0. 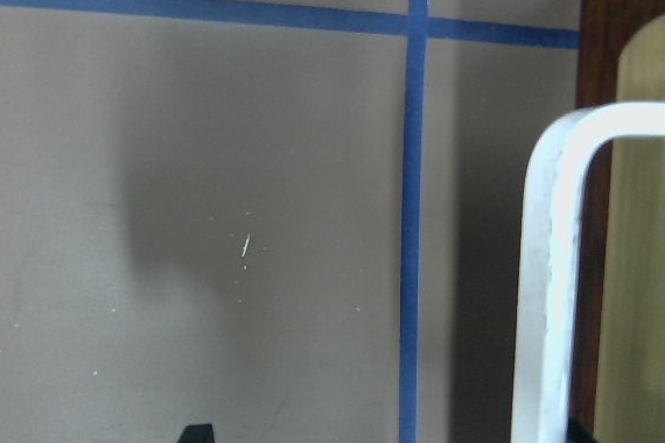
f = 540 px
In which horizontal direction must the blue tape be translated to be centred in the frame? left
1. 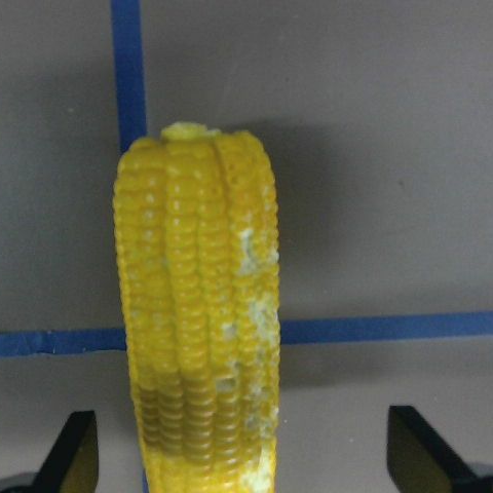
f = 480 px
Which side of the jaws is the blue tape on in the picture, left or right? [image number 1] left
